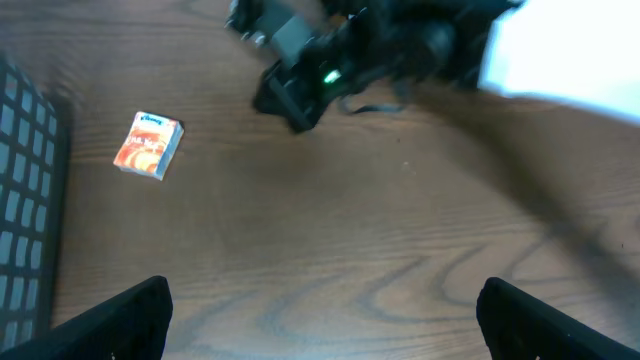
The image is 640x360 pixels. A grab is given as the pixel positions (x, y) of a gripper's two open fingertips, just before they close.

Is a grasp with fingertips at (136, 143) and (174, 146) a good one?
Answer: No

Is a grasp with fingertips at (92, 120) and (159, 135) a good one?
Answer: No

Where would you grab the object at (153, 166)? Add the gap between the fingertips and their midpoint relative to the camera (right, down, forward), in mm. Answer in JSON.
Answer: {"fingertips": [[121, 141], [184, 158]], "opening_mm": 82, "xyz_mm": [-213, -38, 406]}

